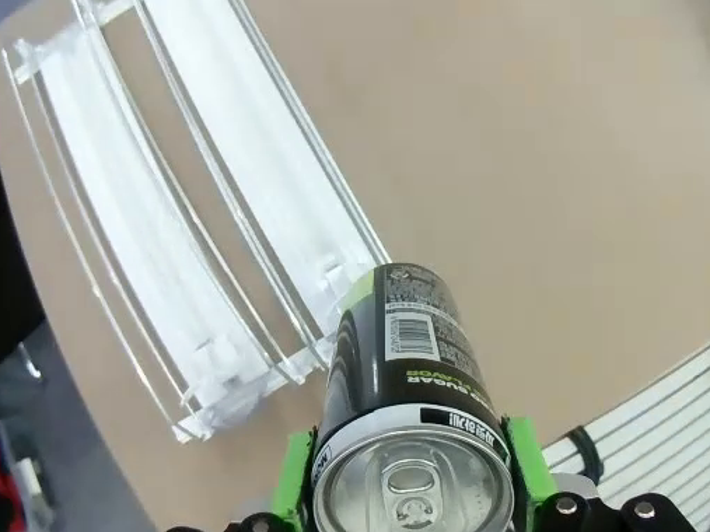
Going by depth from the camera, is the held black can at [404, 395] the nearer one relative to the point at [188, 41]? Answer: Yes.
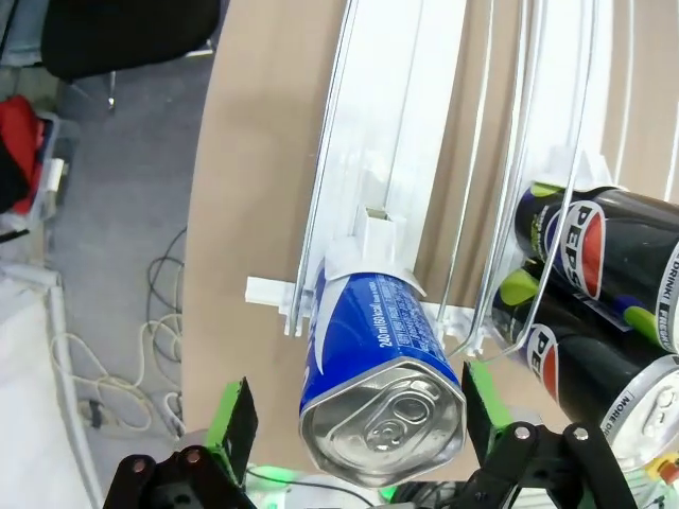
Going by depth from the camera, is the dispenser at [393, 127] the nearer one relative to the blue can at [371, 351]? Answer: No.
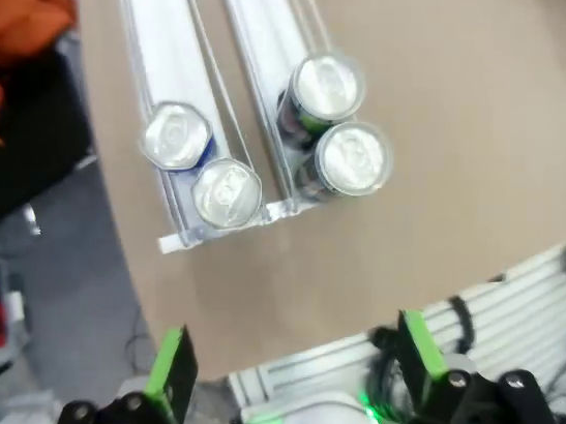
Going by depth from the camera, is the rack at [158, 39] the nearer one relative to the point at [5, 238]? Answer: Yes.
